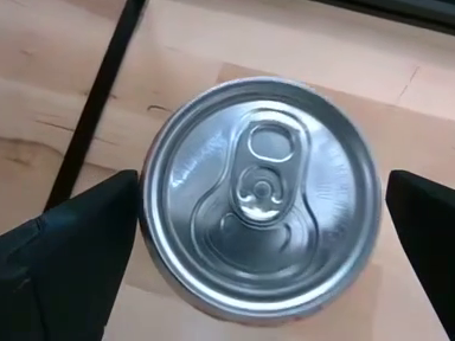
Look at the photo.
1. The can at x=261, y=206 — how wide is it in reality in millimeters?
55 millimetres.
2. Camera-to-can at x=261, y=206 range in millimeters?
87 millimetres.
